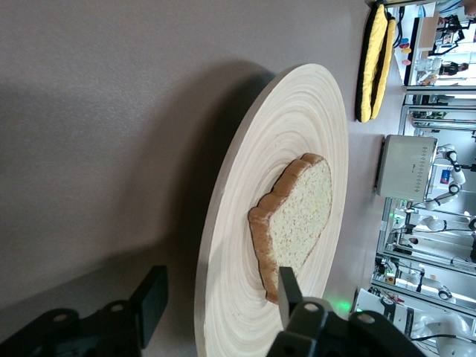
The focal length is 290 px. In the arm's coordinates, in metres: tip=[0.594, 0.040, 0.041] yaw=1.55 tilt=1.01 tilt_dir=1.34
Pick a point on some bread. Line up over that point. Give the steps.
Bread: at (288, 219)
Going straight down, the gripper lands at: (214, 287)
Error right in the picture ≈ 0.116 m
Error up in the picture ≈ -0.001 m
Picture right, in the arm's axes = (cos(yaw), sin(yaw)) = (cos(1.55), sin(1.55)) = (0.021, 1.000)
Picture up, in the arm's axes = (-sin(yaw), cos(yaw)) = (-1.000, 0.021)
Move = error right * picture right + error up * picture up = 0.116 * (0.021, 1.000) + (-0.001) * (-1.000, 0.021) = (0.003, 0.116) m
New position = tip + move = (0.594, 0.040) + (0.003, 0.116) = (0.597, 0.156) m
Distance to move = sqrt(0.003^2 + 0.116^2) = 0.116 m
Lined up already (within 0.02 m)? 0.116 >= 0.02, so no
